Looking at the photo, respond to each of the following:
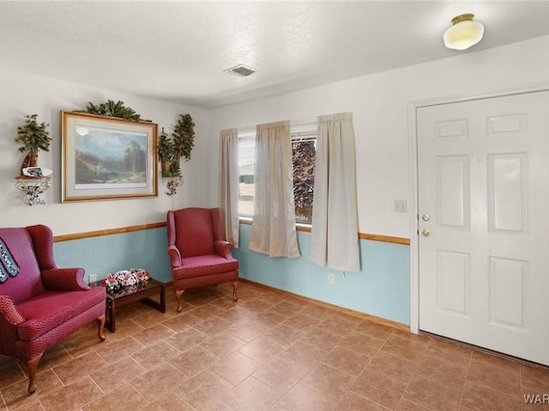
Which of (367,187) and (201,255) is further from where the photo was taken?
(201,255)

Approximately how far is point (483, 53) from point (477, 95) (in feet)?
1.03

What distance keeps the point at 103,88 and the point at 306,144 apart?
2323 millimetres

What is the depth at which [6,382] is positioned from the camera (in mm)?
2202

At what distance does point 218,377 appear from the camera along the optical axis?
2263 millimetres

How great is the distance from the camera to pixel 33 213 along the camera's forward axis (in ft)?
9.95

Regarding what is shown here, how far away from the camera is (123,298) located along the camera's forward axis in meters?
3.01

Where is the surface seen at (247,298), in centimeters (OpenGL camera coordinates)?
(-31, -109, -378)

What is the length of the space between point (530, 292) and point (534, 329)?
27 cm

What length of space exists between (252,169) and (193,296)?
1787 mm

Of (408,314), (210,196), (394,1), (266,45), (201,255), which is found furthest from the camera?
(210,196)

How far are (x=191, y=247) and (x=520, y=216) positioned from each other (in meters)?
3.23

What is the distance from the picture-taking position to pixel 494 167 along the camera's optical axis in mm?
2532

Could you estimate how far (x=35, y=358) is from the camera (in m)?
2.10

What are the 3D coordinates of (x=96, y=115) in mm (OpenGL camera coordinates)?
(-1892, 958, -3387)

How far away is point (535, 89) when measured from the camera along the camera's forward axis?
2.36m

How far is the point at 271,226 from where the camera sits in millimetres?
3842

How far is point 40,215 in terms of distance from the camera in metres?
3.08

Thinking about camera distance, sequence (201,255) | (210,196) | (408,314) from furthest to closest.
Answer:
(210,196) > (201,255) > (408,314)

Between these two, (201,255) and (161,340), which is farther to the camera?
(201,255)

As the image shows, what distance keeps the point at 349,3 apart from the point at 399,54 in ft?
3.15

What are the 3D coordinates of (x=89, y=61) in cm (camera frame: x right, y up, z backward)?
(-156, 122, -269)
